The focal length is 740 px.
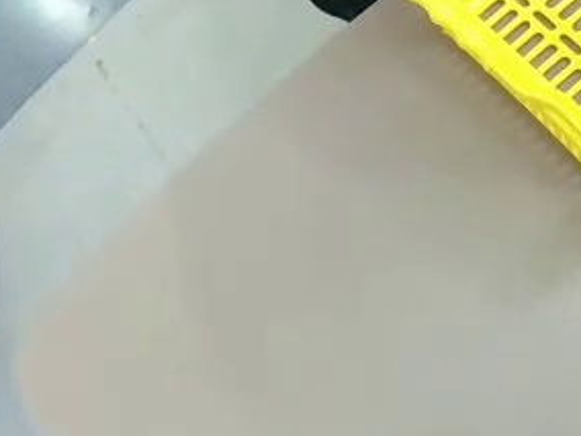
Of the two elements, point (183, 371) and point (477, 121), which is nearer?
point (477, 121)

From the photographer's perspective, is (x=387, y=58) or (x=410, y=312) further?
(x=387, y=58)

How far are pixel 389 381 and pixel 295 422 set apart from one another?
7.6 cm

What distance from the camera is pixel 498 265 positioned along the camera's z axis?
0.489 m

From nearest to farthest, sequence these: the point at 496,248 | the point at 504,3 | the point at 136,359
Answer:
the point at 496,248
the point at 504,3
the point at 136,359

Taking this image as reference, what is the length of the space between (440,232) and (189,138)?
1201 mm

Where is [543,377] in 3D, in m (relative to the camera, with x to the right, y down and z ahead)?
(0.166, 0.104, 0.460)

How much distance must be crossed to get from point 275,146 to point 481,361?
22.5 centimetres

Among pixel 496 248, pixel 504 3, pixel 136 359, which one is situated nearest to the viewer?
pixel 496 248

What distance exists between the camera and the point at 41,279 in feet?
5.610

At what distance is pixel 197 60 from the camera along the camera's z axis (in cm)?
169.2

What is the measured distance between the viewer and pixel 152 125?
1693 mm

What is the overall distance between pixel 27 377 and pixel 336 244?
0.300 m

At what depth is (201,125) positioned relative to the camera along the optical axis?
5.388 feet

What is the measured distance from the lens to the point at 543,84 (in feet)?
1.021

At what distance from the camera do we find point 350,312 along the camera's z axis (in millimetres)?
519

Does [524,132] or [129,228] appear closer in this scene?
[524,132]

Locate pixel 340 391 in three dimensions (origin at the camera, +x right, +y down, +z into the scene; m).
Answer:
(0.034, 0.121, 0.508)

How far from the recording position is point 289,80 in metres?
0.579

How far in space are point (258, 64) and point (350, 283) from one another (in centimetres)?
117.6

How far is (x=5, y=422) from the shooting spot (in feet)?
5.452

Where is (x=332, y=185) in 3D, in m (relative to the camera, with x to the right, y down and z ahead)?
(0.030, -0.024, 0.546)

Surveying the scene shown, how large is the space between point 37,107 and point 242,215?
1.459 metres
